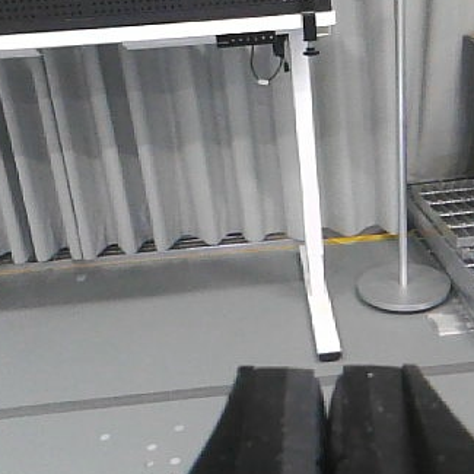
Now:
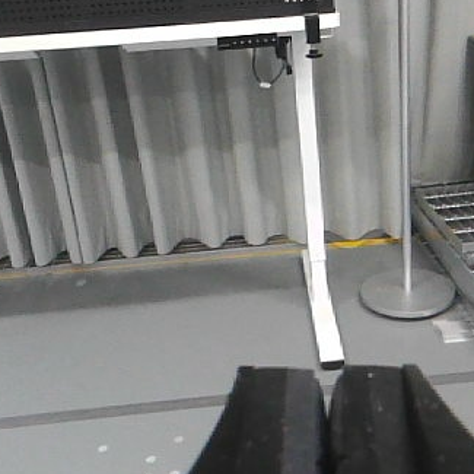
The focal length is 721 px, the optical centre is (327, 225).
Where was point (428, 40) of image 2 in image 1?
[423, 38]
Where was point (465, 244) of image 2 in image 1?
[460, 239]
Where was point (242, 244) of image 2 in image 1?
[241, 240]
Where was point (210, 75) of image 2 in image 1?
[209, 72]
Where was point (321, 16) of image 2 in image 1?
[318, 14]
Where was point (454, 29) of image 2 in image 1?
[449, 28]
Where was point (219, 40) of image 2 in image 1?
[218, 37]
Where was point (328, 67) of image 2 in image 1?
[326, 65]
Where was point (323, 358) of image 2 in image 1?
[320, 349]
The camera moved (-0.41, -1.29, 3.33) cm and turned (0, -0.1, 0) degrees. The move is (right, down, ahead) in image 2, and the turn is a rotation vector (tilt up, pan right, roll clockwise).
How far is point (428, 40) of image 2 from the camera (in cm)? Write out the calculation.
In image 1: (423, 38)
Lens distortion: small
With the camera's turn undone = (423, 38) rotated by (0, 0.1, 0) degrees = (424, 38)
Disparity in x = 424 - 428 = -4 px, too small to triangulate
Depth by eye ≈ 238.6 cm
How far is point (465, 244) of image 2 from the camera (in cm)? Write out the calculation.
In image 1: (460, 239)
Lens distortion: small
With the camera's turn undone = (460, 239) rotated by (0, 0.1, 0) degrees = (461, 239)
Disparity in y = 239 - 244 = -5 px, too small to triangulate
Depth by eye ≈ 195.1 cm
